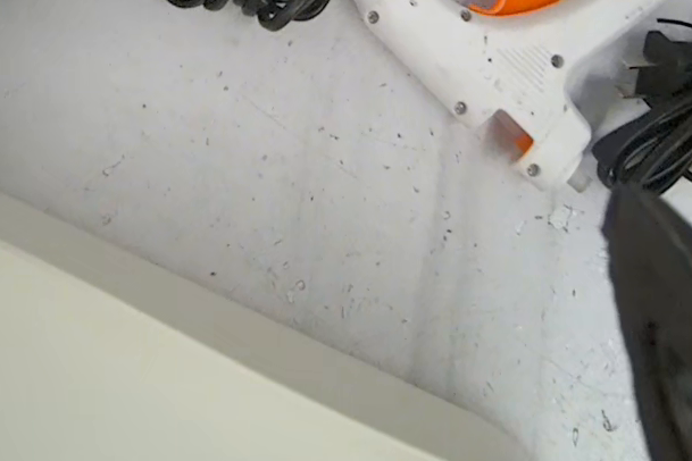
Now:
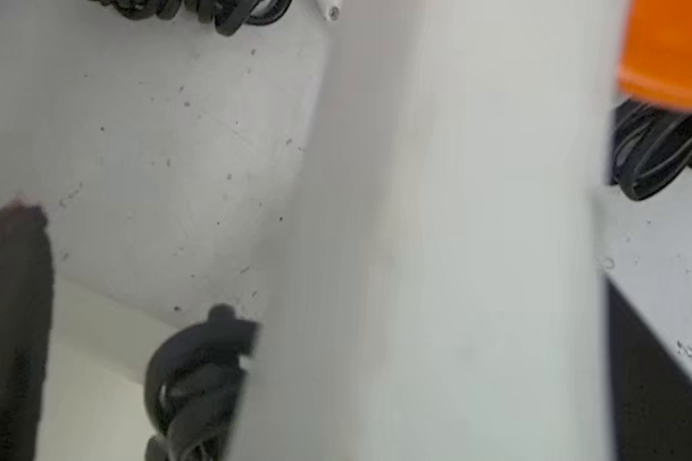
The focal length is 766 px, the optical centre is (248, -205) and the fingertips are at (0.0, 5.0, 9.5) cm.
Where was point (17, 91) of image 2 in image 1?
[62, 65]
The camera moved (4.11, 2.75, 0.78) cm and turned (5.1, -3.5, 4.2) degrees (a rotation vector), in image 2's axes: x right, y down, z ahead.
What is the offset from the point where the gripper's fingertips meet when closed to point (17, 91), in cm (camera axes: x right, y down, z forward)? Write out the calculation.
Same point in image 1: (62, 65)
Lens distortion: small
With the camera's turn undone = (62, 65) rotated by (-5.1, 3.5, -4.2) degrees = (128, 152)
Disparity in x = 128 - 17 = 111 px
Pixels from centre = 128 - 248 = -120 px
Depth = (focal length × move right - pixels from centre × move ahead) / disparity = (766 × 4.11 - (-120) × 0.78) / 111 = (3148.26 - (-93.6)) / 111 = 3241.86 / 111 = 29.2 cm
Right of the camera ≈ -8.8 cm
Down from the camera ≈ 10.6 cm
From the fingertips = (right, down, depth) - fingertips = (-8.8, 10.6, 29.2) - (0.0, 5.0, 9.5) = (-8.8, 5.6, 19.7) cm
Between the fingers? no
